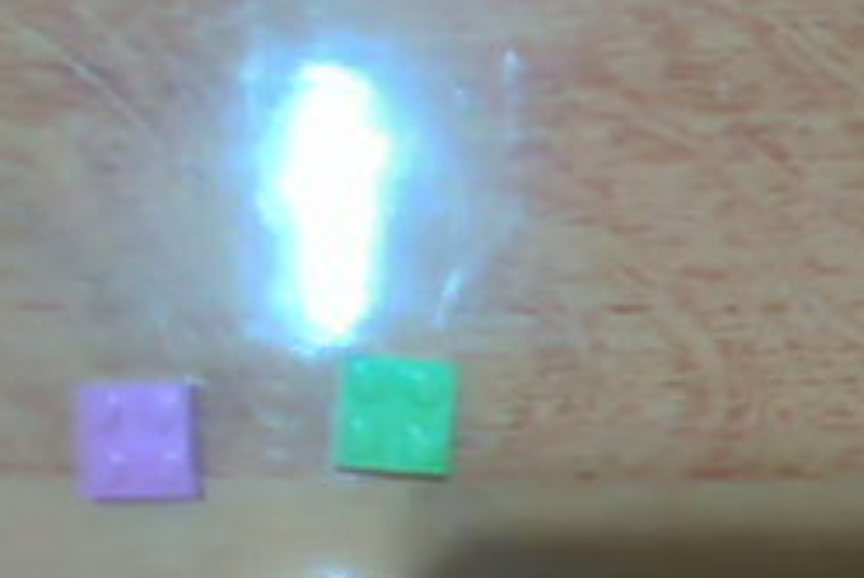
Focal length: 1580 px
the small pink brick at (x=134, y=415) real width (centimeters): 1.6
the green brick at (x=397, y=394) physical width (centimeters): 1.6
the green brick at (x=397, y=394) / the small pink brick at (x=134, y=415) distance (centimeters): 3.7
